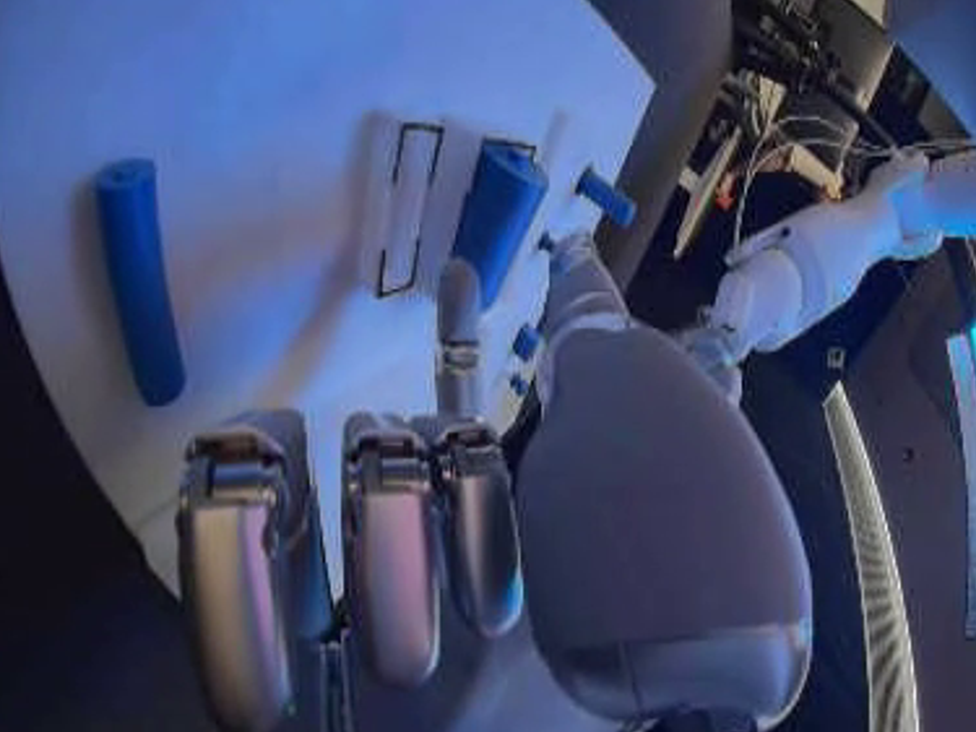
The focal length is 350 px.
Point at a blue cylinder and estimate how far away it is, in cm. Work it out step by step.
Location: (498, 212)
Opposite edges: (461, 212), (525, 232)
Size in the image = sqrt((525 - 461)^2 + (232 - 212)^2) = 67 px
True size ≈ 2.8 cm
Depth = focal length * true size / size in the image = 350 * 2.8 / 67 = 14.6 cm
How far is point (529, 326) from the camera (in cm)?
30.4
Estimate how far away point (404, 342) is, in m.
0.181
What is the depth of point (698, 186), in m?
1.477
